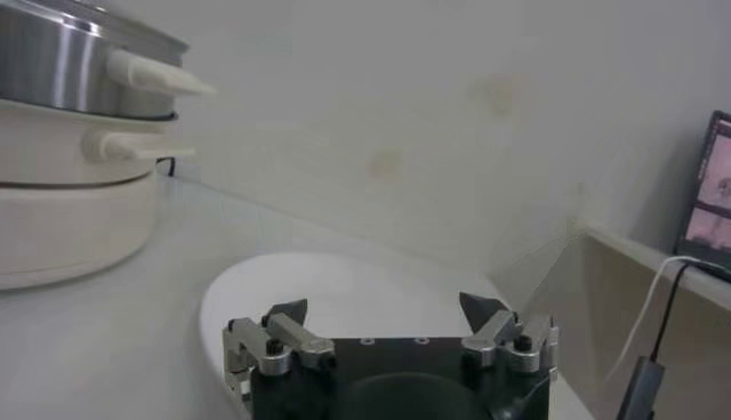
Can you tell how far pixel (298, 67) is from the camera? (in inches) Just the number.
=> 25.3
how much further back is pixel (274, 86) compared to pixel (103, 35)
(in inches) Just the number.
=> 15.0
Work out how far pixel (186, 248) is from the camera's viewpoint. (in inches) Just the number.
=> 17.7
